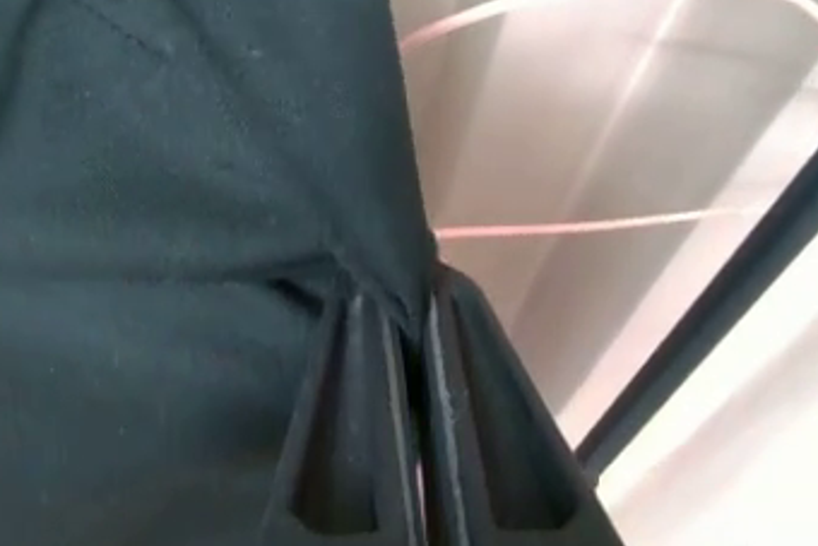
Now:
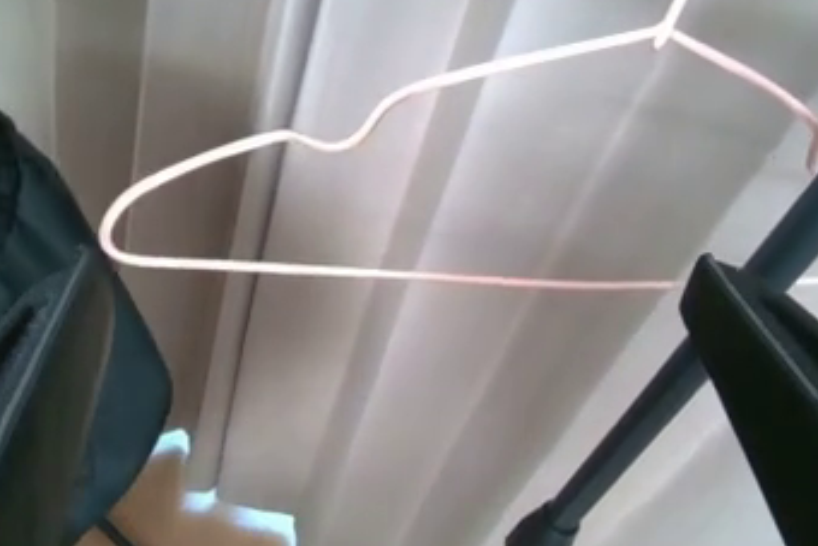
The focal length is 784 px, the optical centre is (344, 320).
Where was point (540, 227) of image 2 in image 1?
[558, 172]
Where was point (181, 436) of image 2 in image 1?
hidden
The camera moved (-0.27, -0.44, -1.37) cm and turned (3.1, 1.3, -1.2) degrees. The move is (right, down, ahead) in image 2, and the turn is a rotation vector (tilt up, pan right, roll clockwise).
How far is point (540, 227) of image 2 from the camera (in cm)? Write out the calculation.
Match in image 1: (558, 172)
Lens distortion: small
Without the rotation = (558, 172) rotated by (-3.1, -1.3, 1.2) degrees = (540, 221)
Parallax in y = 221 − 227 = -6 px, too small to triangulate
Estimated depth ≈ 73.5 cm
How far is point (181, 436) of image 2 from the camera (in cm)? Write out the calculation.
Match in image 1: hidden, so can't triangulate
Estimated depth ≈ 142.6 cm
